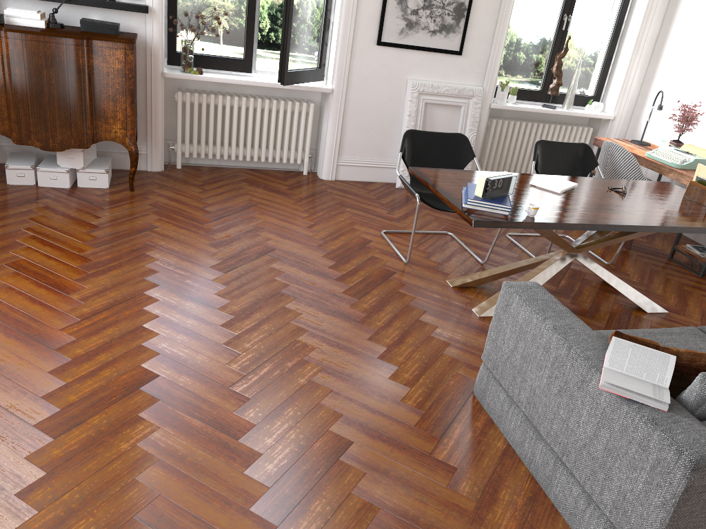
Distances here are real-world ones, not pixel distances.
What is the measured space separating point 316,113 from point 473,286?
2898 millimetres

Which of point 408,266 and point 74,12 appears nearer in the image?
point 408,266

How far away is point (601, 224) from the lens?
11.7 ft

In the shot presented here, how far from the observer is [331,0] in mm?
5712

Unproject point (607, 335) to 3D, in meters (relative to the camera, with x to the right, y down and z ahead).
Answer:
(1.29, 0.29, 3.10)

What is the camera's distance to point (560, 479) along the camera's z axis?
2.47 metres

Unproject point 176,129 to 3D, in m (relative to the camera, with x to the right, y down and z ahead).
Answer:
(-1.71, -1.44, 5.92)

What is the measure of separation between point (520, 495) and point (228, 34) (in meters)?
4.77

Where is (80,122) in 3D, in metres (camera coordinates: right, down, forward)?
(-2.11, -1.20, 4.74)

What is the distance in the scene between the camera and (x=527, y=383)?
2.70m

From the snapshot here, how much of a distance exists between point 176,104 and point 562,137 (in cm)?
425

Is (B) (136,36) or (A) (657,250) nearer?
(B) (136,36)

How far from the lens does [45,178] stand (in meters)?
4.95

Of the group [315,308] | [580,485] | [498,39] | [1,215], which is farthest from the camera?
[498,39]

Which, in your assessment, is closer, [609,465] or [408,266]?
[609,465]

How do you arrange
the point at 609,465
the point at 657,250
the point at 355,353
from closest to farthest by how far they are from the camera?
1. the point at 609,465
2. the point at 355,353
3. the point at 657,250

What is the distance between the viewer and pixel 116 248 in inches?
163

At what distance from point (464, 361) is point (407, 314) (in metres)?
0.56

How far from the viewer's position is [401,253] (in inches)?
186

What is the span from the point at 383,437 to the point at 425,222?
3.00 meters

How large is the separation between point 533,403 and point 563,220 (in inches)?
52.2

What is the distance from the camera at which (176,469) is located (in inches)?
94.8

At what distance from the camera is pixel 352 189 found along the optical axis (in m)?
6.06
